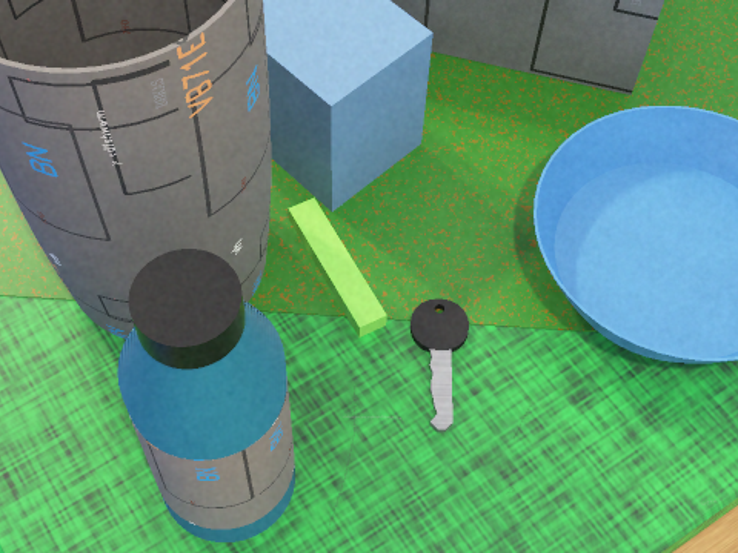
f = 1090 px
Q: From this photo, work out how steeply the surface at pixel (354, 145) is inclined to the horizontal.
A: 90°
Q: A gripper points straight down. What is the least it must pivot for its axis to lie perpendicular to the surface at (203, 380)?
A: 66°
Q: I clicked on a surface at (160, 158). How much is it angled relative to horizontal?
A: 90°
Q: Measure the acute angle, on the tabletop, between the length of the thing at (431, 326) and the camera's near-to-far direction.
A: 10°
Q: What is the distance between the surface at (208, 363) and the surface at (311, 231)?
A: 6.4in
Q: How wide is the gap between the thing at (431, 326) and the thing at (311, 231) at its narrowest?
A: 0.4in
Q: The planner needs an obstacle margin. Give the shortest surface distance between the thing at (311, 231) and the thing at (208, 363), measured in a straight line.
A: 2.0in
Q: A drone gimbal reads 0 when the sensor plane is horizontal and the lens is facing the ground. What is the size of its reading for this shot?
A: 31°
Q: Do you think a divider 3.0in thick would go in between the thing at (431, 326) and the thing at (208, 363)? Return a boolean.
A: False
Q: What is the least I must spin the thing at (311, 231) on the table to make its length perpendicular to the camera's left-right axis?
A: 31°
